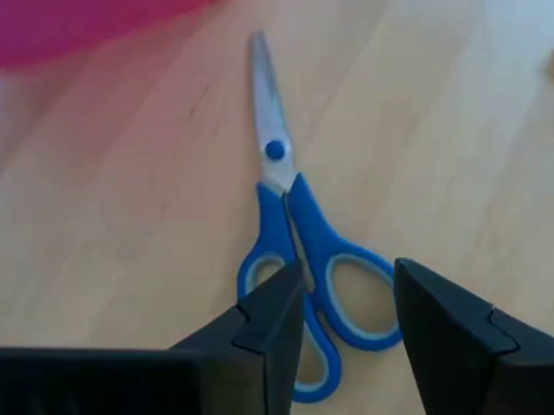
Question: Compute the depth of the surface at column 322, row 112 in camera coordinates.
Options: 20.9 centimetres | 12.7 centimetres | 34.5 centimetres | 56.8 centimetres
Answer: 20.9 centimetres

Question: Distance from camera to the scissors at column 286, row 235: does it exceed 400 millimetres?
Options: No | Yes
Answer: No

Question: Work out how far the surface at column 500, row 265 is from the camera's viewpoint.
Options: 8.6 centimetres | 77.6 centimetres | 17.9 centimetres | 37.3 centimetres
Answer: 17.9 centimetres

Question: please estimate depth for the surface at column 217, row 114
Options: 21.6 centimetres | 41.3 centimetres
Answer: 21.6 centimetres

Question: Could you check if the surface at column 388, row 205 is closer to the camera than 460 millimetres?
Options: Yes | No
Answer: Yes

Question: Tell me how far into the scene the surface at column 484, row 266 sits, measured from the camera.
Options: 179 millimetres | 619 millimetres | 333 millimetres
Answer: 179 millimetres

